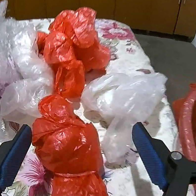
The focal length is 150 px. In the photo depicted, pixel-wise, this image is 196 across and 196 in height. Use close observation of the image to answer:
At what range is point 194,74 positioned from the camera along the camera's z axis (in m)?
1.194

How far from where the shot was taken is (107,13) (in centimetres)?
146.5

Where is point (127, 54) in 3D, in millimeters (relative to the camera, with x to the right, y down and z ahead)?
(61, -88, 304)

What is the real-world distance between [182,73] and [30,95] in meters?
1.320

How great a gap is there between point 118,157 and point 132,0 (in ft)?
5.479

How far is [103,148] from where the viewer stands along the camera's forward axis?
154 mm

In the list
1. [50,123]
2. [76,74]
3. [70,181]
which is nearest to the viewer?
[70,181]

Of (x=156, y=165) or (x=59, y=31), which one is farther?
(x=59, y=31)

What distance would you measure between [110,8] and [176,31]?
89.3 centimetres

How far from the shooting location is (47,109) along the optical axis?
0.460ft

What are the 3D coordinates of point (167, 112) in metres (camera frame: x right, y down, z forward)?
(0.100, 0.022, 0.206)

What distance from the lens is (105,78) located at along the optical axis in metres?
0.181

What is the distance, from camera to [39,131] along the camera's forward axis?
12.7 cm

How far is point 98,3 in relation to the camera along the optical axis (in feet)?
4.547

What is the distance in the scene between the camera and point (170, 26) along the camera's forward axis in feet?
5.166

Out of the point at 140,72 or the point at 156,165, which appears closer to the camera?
the point at 156,165

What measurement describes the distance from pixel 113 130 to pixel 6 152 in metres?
0.108
